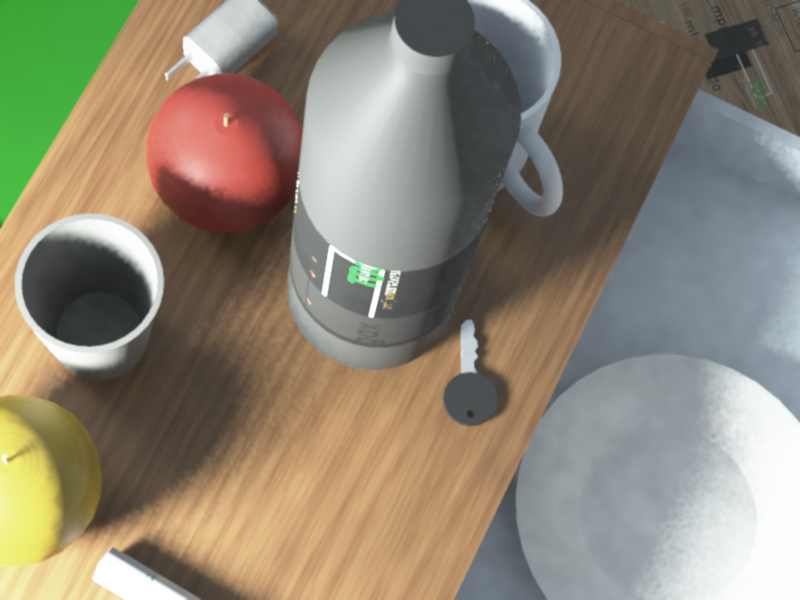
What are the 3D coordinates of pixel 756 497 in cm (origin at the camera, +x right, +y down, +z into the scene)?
(19.7, 10.9, 106.3)

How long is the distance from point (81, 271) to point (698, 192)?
0.37 metres

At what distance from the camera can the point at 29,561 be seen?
2.963ft

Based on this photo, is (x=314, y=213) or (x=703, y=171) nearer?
(x=314, y=213)

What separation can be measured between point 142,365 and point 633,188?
0.28 meters

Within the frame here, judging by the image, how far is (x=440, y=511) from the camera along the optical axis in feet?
3.18

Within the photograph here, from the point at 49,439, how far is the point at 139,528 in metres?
0.09

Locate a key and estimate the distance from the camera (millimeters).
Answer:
[469,386], 987 millimeters

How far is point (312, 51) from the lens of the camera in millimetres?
1043

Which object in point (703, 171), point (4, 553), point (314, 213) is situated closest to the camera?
point (314, 213)

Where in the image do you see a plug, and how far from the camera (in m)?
[228,38], 1.014 m

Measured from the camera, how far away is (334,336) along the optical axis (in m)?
0.95

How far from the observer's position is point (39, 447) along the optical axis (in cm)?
88.7

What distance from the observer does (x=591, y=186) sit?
103.2 centimetres

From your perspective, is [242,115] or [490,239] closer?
[242,115]

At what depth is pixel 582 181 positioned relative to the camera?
40.66 inches

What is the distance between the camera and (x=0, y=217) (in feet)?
4.70

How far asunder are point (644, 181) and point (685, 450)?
0.503 ft

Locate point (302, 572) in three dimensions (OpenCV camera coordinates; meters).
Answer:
(-0.048, 0.135, 0.953)
